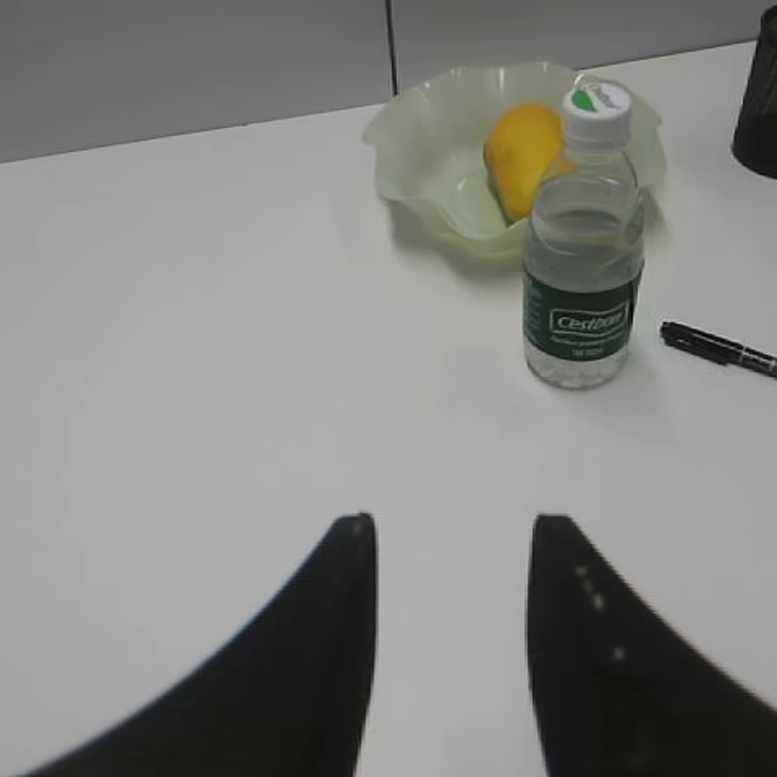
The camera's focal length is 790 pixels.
* **width (the bottle seen at (585, 246)) (inches):** 2.2
